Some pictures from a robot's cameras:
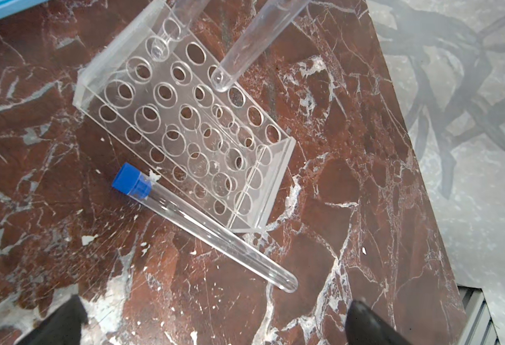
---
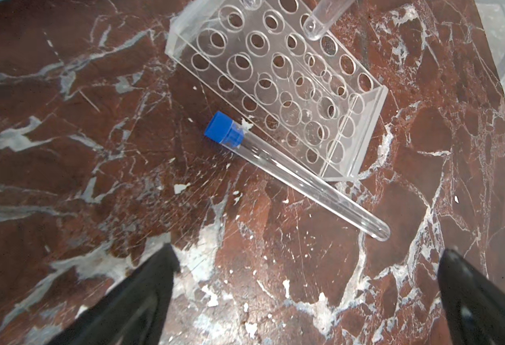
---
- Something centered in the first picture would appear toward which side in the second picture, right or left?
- right
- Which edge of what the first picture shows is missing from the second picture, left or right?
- right
